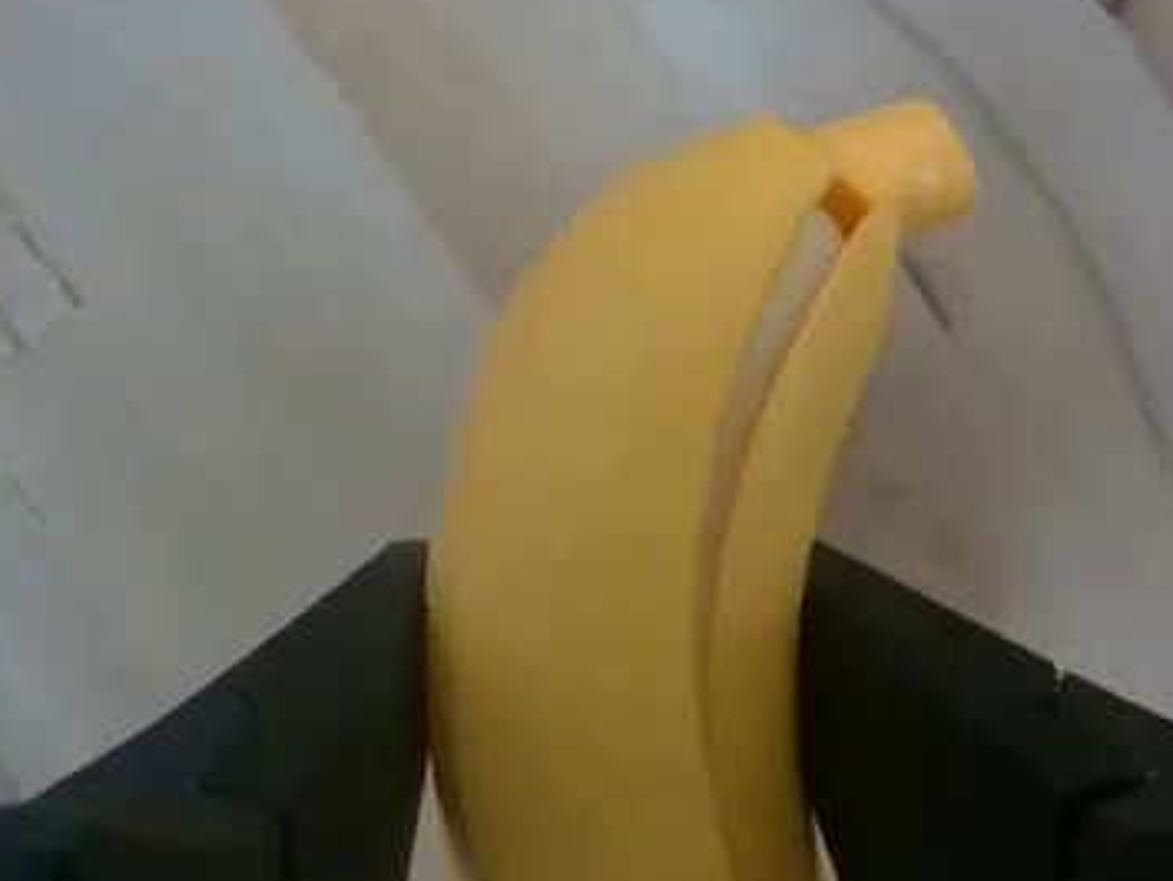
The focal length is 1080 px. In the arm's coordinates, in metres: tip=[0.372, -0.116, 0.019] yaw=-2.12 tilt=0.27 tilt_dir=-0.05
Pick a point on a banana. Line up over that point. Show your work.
Banana: pixel (631, 657)
Where the gripper would land: (604, 577)
Error right in the picture ≈ 0.003 m
Error up in the picture ≈ 0.002 m
Picture right, in the arm's axes = (cos(yaw), sin(yaw)) = (cos(-2.12), sin(-2.12)) = (-0.522, -0.853)
Picture up, in the arm's axes = (-sin(yaw), cos(yaw)) = (0.853, -0.522)
Move = error right * picture right + error up * picture up = 0.003 * (-0.522, -0.853) + 0.002 * (0.853, -0.522) = (0.000, -0.004) m
Goal = tip + move = (0.372, -0.116) + (0.000, -0.004) = (0.372, -0.120) m
Distance to move = sqrt(0.000^2 + (-0.004)^2) = 0.004 m
Lined up already (within 0.02 m)? 0.004 < 0.02, so yes
